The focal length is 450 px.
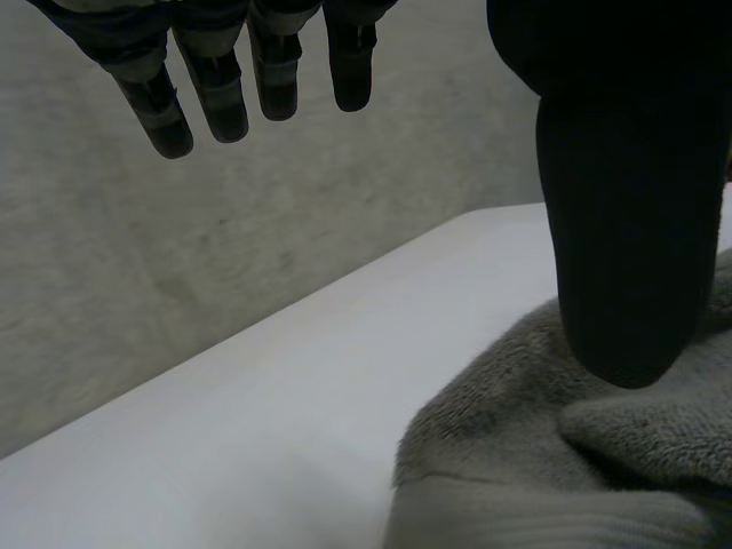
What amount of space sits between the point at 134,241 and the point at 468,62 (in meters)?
0.778

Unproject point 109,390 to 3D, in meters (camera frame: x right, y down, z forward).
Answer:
(-0.346, 0.151, 0.598)

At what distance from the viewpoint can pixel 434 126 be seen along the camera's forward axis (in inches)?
36.42

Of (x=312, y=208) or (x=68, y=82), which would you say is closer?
(x=68, y=82)

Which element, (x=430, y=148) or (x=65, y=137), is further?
(x=430, y=148)

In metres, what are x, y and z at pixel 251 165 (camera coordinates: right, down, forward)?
(-0.182, -0.177, 0.702)

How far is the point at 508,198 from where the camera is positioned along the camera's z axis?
3.535 ft

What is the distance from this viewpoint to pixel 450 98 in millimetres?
950

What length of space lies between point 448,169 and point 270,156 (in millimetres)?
408

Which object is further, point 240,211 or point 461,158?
point 461,158

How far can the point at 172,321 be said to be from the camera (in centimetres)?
64.3

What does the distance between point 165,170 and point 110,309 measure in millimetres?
204

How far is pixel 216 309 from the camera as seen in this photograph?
26.75 inches

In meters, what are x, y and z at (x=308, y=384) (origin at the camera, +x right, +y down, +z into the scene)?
(-0.059, 0.108, 0.454)

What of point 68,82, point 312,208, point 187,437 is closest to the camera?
point 187,437

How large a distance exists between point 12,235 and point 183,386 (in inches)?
10.69

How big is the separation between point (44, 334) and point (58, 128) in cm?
25.8

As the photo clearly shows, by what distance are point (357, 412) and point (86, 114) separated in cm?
51.5

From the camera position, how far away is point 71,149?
564mm

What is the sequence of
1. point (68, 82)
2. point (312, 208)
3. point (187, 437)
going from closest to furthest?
point (187, 437) → point (68, 82) → point (312, 208)

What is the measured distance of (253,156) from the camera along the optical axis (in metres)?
0.703

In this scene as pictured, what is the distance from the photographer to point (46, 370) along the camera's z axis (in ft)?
1.828

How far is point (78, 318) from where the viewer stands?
0.575 m
